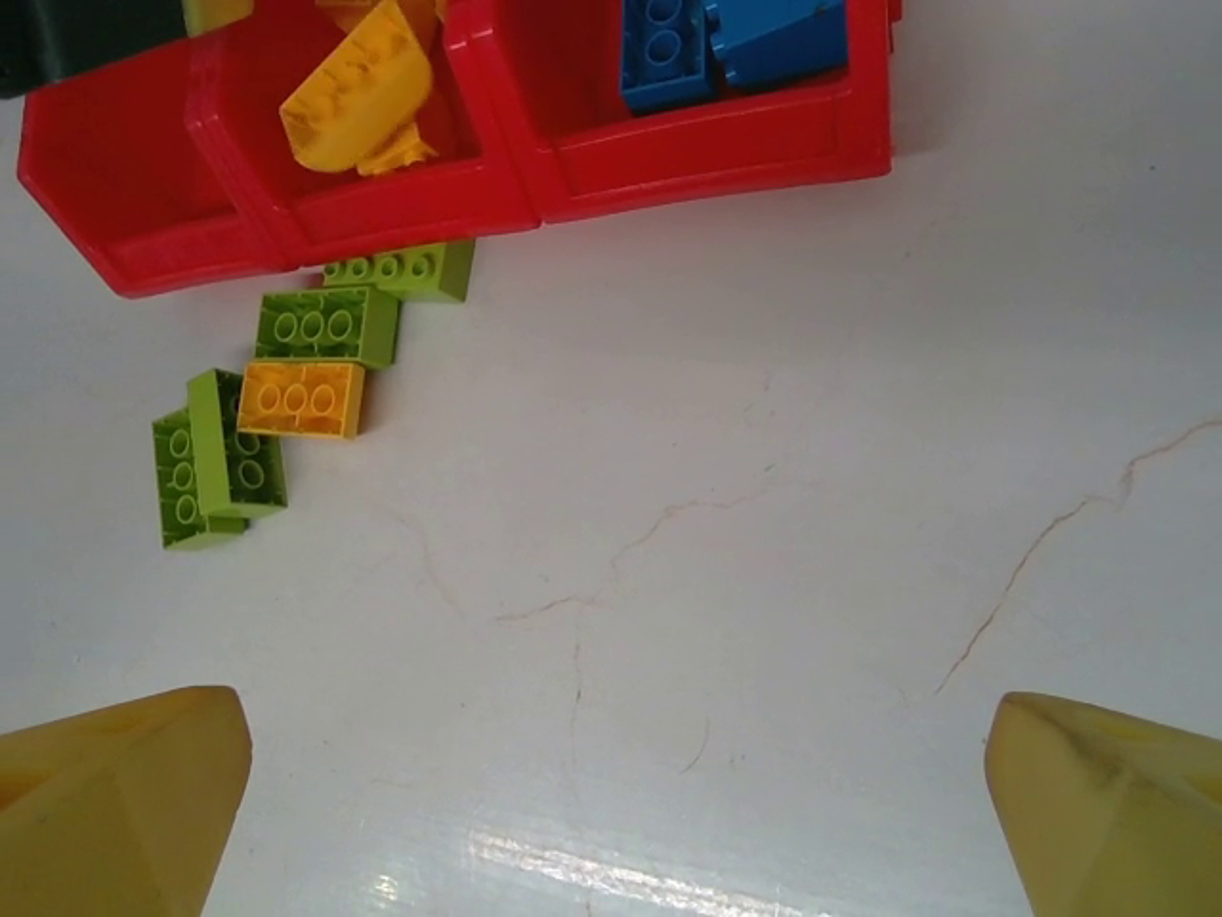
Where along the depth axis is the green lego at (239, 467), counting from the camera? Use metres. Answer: 0.329 m.
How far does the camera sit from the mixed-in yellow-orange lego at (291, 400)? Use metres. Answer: 0.325 m.
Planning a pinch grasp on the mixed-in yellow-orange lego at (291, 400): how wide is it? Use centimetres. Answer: 3.1 cm.
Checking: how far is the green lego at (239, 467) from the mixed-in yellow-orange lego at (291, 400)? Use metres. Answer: 0.039 m.
